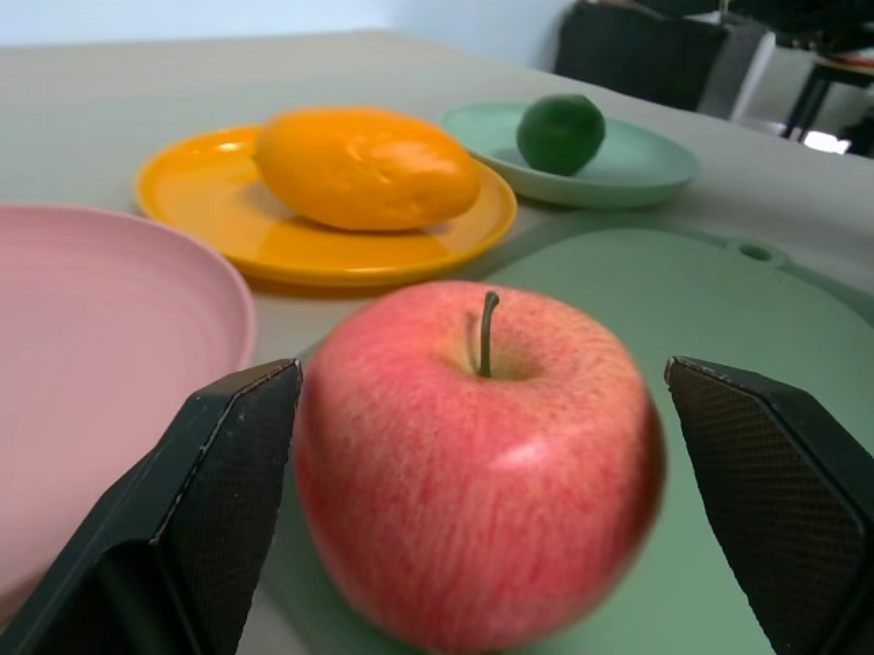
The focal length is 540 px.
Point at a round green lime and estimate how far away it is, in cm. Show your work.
Position in the image: (560, 133)
Opposite edges: (515, 135), (605, 135)
Apparent size = 605 - 515 = 90 px
Actual size: about 6.1 cm
Distance from the camera = focal length * actual size / apparent size = 540 * 6.1 / 90 = 36.6 cm
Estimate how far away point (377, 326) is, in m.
0.107
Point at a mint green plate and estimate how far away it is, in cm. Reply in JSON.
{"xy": [642, 163], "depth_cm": 41.2}
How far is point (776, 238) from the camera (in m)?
0.343
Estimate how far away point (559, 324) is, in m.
0.112
